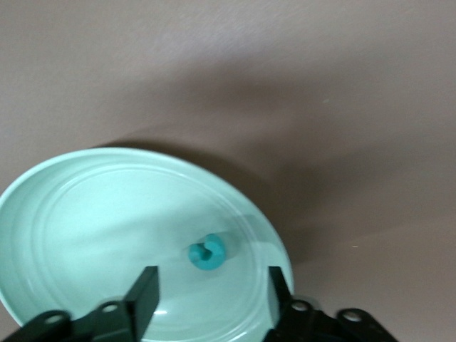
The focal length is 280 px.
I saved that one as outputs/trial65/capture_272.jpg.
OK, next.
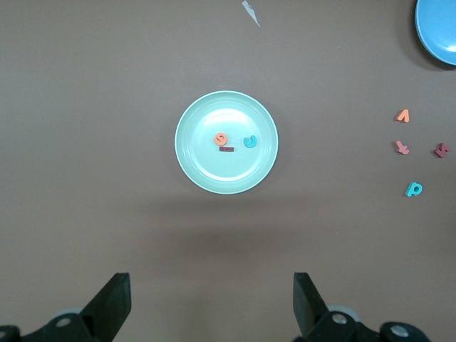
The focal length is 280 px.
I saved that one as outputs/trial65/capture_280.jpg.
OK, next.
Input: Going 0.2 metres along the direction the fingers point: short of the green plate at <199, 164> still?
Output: Yes.
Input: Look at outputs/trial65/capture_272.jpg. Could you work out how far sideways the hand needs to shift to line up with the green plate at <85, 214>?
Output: Left by 0.083 metres.
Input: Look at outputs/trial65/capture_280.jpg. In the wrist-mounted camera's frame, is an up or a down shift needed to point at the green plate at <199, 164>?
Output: Up.
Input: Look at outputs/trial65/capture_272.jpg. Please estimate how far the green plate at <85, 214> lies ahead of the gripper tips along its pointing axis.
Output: Around 0.016 metres.
